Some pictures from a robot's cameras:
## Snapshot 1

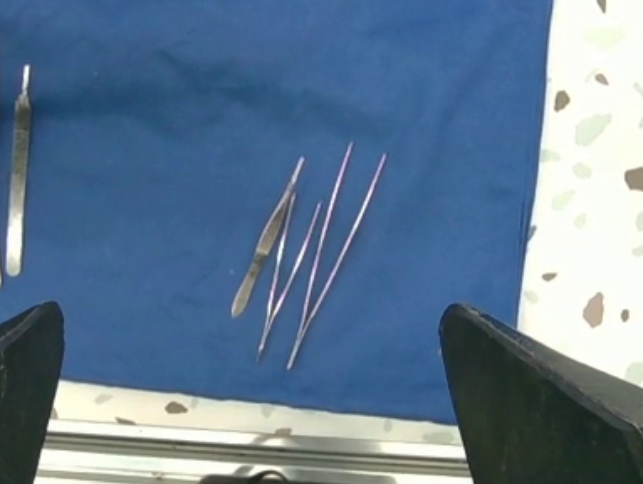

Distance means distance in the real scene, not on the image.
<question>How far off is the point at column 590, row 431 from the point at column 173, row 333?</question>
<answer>12.9 in</answer>
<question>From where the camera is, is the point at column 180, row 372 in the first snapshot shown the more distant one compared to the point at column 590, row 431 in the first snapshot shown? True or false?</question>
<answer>true</answer>
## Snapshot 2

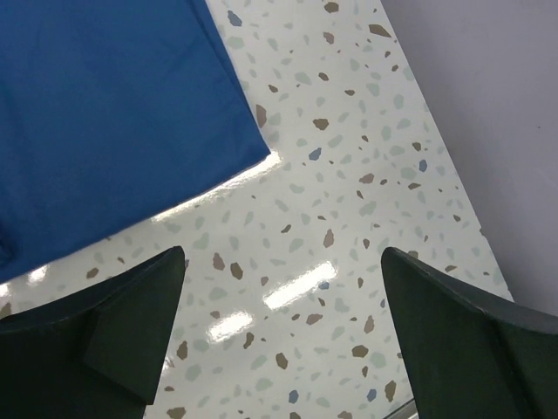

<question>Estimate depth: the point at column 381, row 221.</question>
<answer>17.0 in</answer>
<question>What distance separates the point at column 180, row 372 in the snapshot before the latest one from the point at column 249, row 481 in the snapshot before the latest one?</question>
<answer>3.1 in</answer>
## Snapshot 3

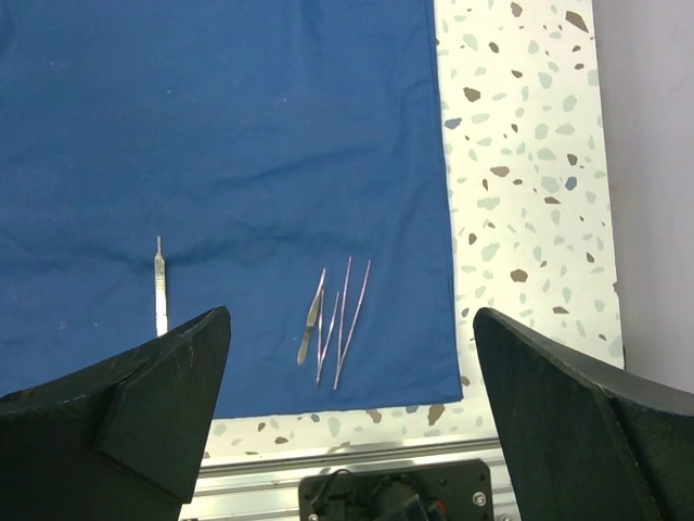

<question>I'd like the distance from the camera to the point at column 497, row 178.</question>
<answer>18.0 in</answer>
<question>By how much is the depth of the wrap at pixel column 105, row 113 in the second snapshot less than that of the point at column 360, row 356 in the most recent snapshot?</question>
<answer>2.9 in</answer>
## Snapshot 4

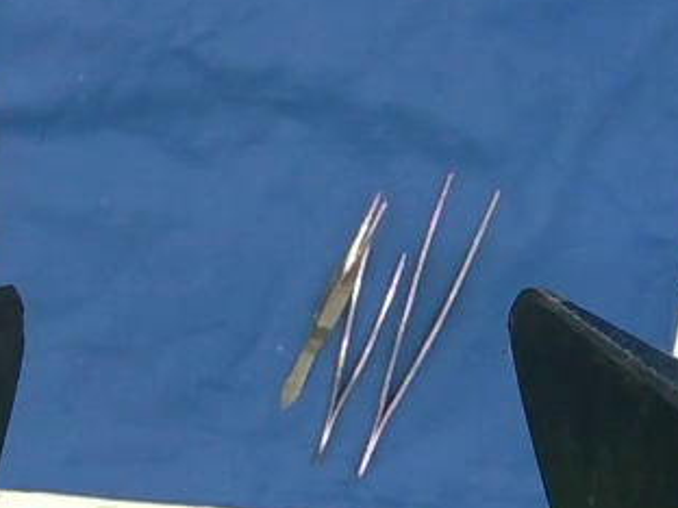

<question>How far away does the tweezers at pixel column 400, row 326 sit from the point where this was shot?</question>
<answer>14.4 in</answer>
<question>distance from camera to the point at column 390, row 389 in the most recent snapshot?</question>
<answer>14.7 in</answer>
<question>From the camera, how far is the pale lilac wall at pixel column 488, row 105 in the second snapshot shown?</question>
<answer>15.9 in</answer>
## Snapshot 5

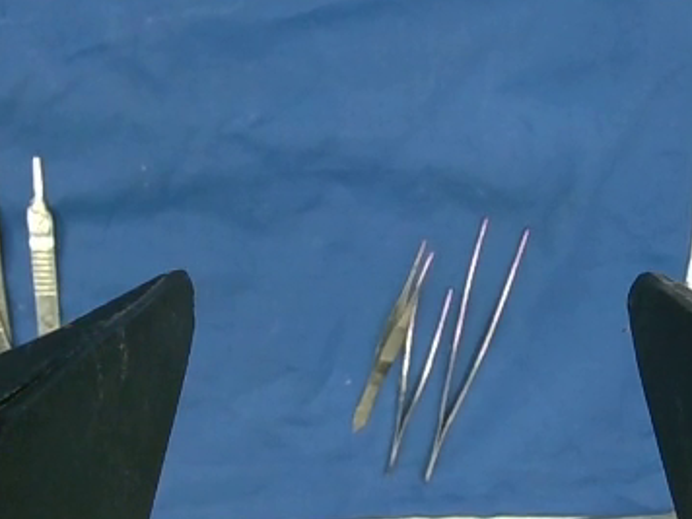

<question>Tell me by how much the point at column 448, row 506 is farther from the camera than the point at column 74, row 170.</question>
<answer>2.7 in</answer>
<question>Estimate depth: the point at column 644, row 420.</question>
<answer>15.2 in</answer>
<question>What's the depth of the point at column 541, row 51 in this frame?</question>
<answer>12.9 in</answer>
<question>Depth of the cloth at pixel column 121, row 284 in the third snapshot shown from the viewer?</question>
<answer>16.8 in</answer>
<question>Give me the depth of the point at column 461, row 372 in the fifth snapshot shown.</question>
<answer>14.7 in</answer>
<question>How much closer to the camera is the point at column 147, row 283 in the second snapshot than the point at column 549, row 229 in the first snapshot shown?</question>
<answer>11.4 in</answer>
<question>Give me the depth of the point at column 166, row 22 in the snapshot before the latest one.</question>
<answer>12.9 in</answer>
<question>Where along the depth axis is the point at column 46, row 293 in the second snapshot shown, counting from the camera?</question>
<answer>13.8 in</answer>
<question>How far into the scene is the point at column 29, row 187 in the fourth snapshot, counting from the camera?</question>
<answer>13.4 in</answer>
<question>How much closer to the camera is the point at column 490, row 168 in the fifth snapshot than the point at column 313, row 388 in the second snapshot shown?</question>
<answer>2.6 in</answer>
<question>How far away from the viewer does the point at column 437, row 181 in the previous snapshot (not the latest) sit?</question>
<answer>13.8 in</answer>
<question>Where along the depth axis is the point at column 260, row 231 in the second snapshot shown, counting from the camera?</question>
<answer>15.7 in</answer>
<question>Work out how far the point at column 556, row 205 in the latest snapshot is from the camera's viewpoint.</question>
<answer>13.8 in</answer>
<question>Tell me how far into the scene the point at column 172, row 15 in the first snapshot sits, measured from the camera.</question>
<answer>14.7 in</answer>
